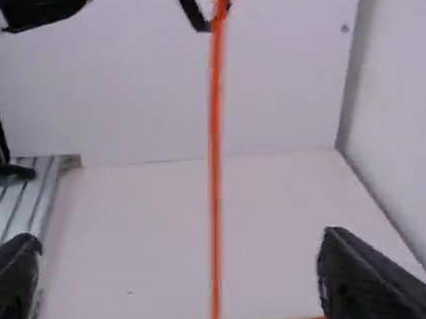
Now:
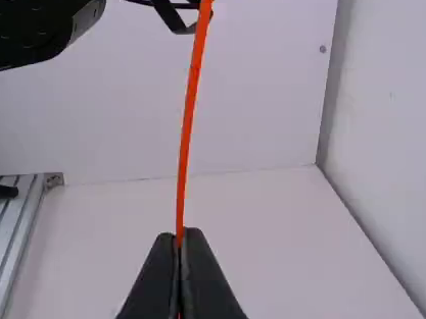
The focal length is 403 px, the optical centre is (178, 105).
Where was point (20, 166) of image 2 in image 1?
[37, 148]
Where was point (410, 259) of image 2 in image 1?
out of view
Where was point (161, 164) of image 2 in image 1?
[179, 146]
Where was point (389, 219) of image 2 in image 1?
[412, 203]
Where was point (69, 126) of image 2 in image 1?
[87, 108]
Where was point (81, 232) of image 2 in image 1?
[99, 213]
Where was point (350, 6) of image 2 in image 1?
out of view
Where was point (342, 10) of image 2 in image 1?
out of view
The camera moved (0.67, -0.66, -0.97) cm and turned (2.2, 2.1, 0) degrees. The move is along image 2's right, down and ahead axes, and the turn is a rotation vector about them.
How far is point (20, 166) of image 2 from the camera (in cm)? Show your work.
Same point in image 1: (37, 148)
Lens distortion: small
With the camera's turn undone = (37, 148) rotated by (-2.2, -2.1, 0) degrees = (19, 164)
Parallax in y = 164 - 166 = -2 px, too small to triangulate
Depth ≈ 91.9 cm
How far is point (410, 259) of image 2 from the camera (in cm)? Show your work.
Same point in image 1: out of view, so can't triangulate
Depth ≈ 69.3 cm
